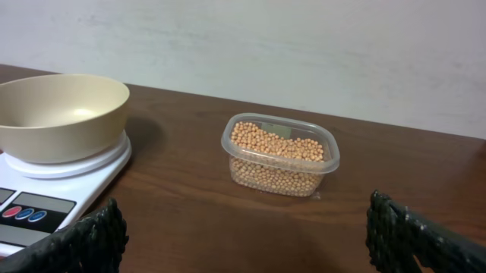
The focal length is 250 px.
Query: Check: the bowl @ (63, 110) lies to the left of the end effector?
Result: Yes
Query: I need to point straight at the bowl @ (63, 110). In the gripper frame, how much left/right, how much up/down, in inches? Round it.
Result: 11 in to the left, 2 in down
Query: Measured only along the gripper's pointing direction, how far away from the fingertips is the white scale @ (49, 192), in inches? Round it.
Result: 6 in
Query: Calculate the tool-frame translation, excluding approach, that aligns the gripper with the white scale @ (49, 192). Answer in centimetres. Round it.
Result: 22 cm to the left, 10 cm down
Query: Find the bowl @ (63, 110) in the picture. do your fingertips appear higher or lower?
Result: Lower
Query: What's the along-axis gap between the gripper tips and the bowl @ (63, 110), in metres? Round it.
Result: 0.28 m
